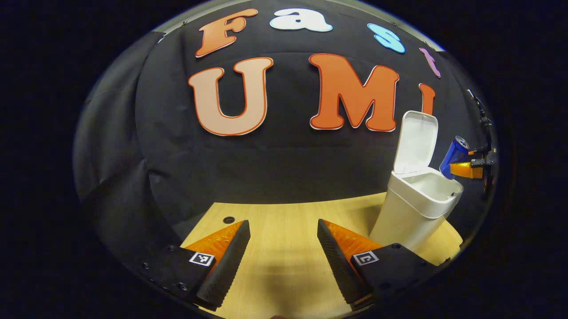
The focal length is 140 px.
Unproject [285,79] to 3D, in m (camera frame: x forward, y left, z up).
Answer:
(0.387, -0.009, 0.297)

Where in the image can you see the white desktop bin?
[412,212]

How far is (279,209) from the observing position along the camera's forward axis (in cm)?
58.6

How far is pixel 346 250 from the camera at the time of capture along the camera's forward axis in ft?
0.267

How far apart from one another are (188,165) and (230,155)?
0.202 meters

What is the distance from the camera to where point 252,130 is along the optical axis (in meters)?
0.457

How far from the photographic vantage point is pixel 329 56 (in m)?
0.338

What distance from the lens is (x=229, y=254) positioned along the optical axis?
8.0 centimetres

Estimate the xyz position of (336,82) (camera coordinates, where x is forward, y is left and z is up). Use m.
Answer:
(0.380, -0.178, 0.293)

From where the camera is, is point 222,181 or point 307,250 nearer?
point 307,250

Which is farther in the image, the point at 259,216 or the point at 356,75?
the point at 259,216

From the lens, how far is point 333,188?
569 millimetres

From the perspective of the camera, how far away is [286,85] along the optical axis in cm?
39.7

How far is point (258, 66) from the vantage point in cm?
36.1

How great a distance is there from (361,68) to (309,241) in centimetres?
71.7

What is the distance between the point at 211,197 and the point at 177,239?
0.349 meters

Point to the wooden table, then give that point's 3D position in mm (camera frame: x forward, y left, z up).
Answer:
(284, 266), at (306, -4, -349)

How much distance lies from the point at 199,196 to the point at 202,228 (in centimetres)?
17.3
